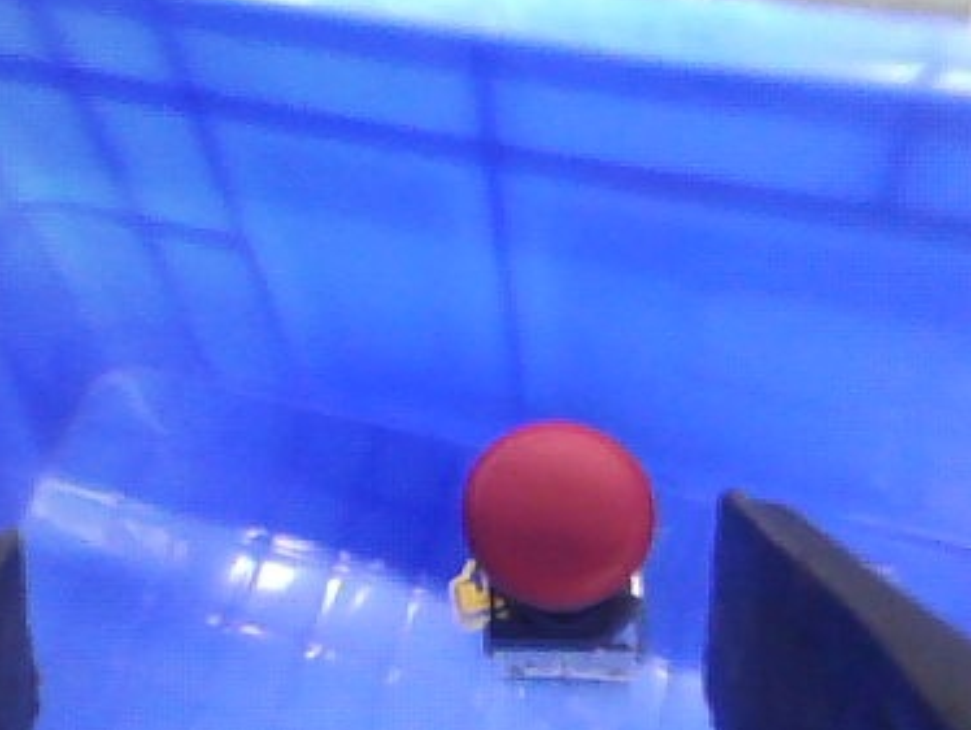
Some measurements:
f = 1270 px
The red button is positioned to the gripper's right.
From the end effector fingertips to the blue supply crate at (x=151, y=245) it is 8 inches.
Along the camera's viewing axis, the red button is 10 inches out.
